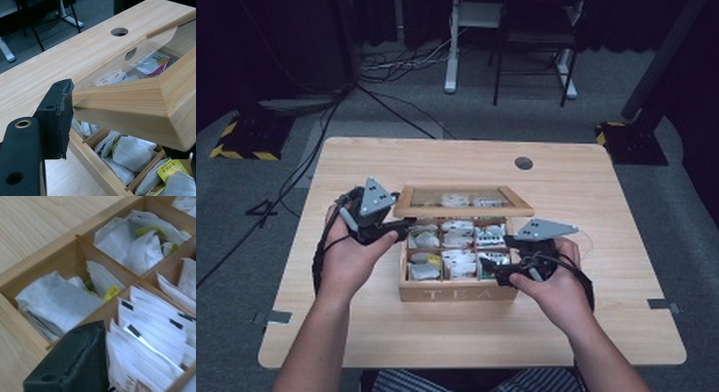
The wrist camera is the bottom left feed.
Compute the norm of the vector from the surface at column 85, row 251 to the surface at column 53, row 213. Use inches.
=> About 7.2 inches
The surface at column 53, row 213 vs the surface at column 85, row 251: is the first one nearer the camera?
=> No
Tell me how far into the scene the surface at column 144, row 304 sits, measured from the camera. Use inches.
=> About 7.4 inches
